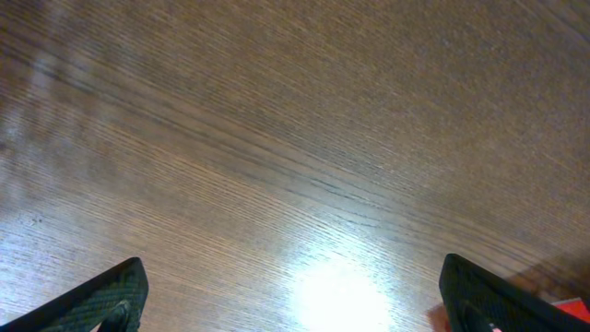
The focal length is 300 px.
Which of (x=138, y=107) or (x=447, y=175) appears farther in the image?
(x=447, y=175)

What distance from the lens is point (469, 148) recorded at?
0.680 ft

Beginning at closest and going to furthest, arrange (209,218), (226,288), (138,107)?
(138,107), (209,218), (226,288)

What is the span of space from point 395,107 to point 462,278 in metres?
0.130

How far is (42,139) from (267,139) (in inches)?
5.34

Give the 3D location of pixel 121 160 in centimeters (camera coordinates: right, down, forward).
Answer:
(-11.0, -0.4, 18.8)

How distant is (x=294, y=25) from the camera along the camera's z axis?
0.557ft

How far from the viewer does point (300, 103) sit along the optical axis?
186mm

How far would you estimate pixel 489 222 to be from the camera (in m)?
0.232

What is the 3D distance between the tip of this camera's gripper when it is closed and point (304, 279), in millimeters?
150

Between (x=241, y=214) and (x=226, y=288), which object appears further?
(x=226, y=288)

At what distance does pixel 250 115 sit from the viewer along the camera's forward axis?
185 millimetres

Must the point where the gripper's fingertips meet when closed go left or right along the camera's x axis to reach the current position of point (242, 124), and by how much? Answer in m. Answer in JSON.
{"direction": "left", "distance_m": 0.032}

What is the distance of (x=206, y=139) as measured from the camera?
188 mm

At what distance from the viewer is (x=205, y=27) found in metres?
0.166

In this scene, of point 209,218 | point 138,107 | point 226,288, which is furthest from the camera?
point 226,288

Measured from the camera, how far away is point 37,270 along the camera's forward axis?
0.210 meters

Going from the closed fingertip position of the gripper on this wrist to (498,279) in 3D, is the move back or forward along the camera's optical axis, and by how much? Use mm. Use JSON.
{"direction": "back", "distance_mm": 21}

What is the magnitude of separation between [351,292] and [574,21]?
23.9 centimetres

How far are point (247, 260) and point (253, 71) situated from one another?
0.443 feet

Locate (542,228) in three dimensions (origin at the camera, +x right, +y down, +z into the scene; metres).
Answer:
(0.198, 0.049, 0.238)

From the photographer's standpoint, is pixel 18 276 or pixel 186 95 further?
pixel 18 276

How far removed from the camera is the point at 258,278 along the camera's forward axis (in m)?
0.230

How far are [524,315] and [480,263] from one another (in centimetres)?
21.7

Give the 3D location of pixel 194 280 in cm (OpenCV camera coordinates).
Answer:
(-7.7, 8.6, 22.5)

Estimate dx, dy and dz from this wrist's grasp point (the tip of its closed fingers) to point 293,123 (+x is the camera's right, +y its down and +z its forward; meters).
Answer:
(-0.001, -0.061, 0.094)

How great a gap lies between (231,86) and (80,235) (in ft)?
0.483
